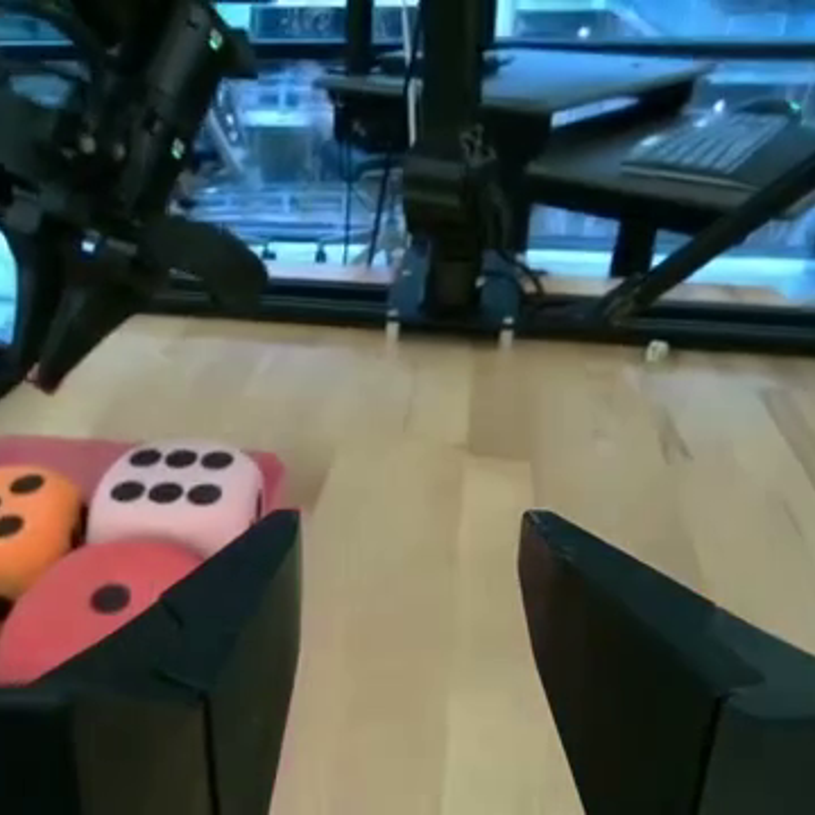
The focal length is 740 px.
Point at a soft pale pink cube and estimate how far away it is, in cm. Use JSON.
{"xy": [182, 487], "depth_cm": 35.4}
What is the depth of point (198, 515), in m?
0.34
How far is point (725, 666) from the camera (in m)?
0.06
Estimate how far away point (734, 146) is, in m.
0.92
